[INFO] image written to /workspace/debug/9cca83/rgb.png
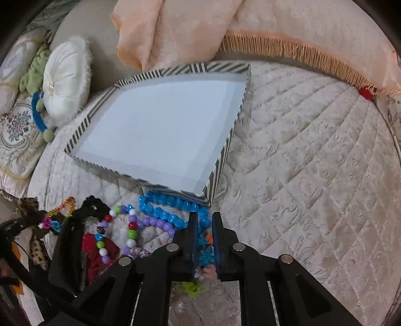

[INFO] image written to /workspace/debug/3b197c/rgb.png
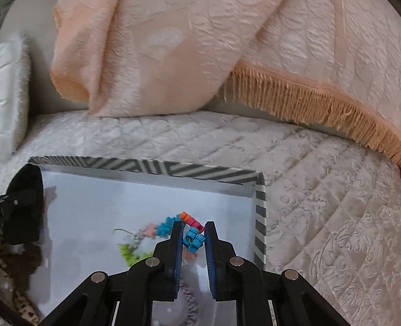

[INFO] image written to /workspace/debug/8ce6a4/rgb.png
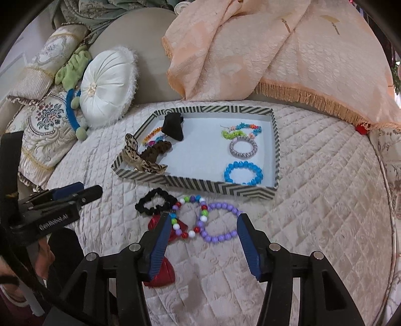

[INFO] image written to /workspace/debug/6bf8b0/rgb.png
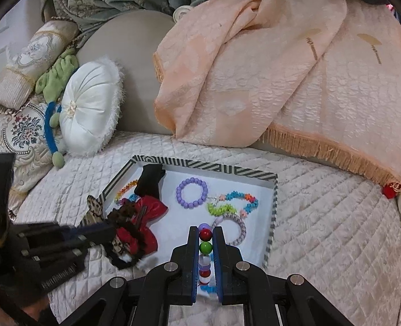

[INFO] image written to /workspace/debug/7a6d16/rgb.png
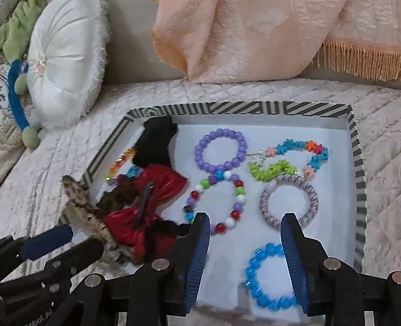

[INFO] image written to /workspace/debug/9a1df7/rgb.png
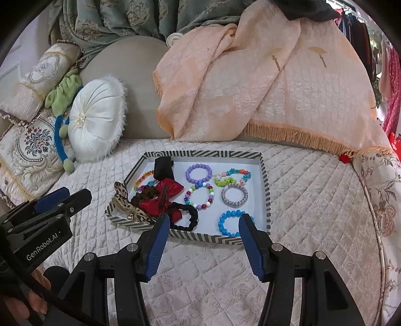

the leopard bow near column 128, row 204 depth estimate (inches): 12.1
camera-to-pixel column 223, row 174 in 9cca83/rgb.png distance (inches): 6.2
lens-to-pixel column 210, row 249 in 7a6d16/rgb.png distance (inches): 8.2
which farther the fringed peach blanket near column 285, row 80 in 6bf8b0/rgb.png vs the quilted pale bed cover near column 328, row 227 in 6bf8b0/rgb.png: fringed peach blanket
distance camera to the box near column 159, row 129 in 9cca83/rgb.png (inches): 8.2
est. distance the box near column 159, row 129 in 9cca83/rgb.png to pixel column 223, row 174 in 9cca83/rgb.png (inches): 4.6
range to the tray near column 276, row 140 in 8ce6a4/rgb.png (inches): 10.4
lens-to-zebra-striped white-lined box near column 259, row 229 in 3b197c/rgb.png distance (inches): 4.6
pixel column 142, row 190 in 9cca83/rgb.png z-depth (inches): 6.9
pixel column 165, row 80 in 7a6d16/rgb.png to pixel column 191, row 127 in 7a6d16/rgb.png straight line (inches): 10.4
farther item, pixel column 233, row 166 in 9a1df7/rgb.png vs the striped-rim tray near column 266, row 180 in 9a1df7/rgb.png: pixel column 233, row 166 in 9a1df7/rgb.png
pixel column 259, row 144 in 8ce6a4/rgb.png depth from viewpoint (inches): 11.8
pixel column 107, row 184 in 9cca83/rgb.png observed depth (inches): 7.7
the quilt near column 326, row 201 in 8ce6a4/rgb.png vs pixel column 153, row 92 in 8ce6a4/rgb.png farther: pixel column 153, row 92 in 8ce6a4/rgb.png
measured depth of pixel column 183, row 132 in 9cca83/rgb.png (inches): 7.7
